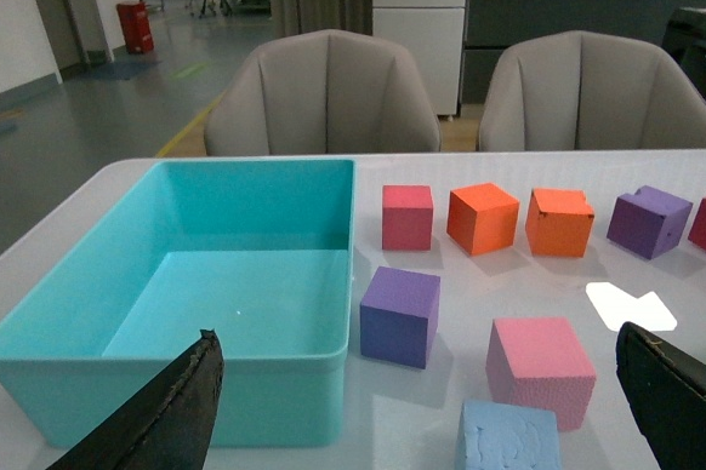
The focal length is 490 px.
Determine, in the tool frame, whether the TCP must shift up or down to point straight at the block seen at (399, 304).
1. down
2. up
1
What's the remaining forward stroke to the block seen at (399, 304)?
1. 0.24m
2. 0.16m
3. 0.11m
1
